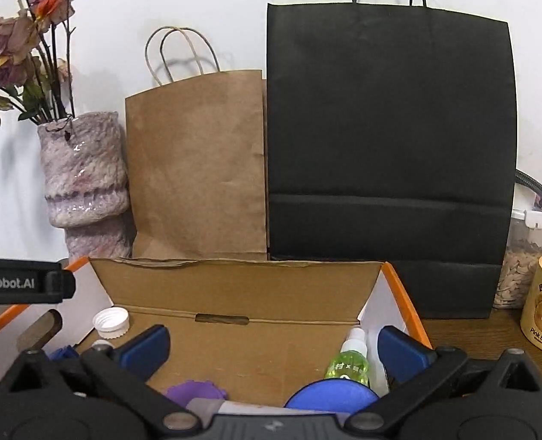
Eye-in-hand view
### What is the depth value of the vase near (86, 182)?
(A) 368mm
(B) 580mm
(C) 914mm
A

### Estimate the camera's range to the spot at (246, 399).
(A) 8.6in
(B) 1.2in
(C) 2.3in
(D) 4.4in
A

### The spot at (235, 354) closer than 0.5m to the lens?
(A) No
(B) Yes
B

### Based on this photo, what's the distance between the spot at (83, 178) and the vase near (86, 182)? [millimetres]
8mm

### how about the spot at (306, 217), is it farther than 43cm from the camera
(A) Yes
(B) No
B

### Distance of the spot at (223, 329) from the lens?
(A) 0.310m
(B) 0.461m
A

